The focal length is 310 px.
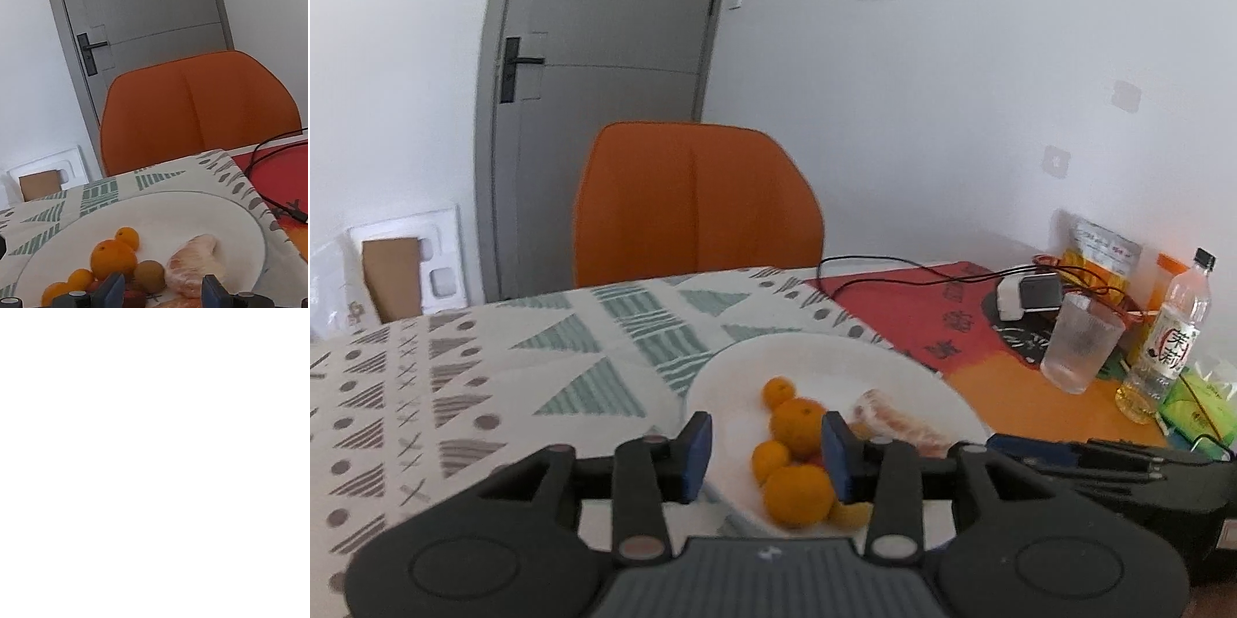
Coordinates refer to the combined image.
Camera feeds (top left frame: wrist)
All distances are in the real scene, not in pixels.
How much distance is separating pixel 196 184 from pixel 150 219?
11.8 centimetres

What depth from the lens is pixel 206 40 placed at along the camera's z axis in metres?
1.62

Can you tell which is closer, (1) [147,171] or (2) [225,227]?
(2) [225,227]

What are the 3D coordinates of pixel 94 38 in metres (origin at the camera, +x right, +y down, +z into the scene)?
(-0.310, -0.612, 1.552)

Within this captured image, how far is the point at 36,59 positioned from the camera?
155.6 cm

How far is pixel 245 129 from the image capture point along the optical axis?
29.10 inches

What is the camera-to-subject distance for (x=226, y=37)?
161.7cm

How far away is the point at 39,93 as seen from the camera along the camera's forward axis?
63.32 inches

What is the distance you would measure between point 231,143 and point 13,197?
51.17 inches

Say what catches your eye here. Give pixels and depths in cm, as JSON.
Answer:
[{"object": "white plate", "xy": [241, 222], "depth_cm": 24.3}, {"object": "dark red fruit", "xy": [134, 300], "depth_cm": 21.0}, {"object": "brown kiwi", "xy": [149, 275], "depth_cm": 22.6}]

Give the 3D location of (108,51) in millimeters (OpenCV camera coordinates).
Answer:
(-237, -544, 1579)

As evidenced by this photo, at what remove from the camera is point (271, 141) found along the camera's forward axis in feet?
1.70

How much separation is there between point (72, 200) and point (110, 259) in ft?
0.80

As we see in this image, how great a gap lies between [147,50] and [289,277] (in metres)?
1.54

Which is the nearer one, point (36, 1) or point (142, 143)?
point (142, 143)

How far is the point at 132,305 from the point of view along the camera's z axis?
208 millimetres

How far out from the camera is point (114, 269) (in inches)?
9.20

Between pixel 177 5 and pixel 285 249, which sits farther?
pixel 177 5
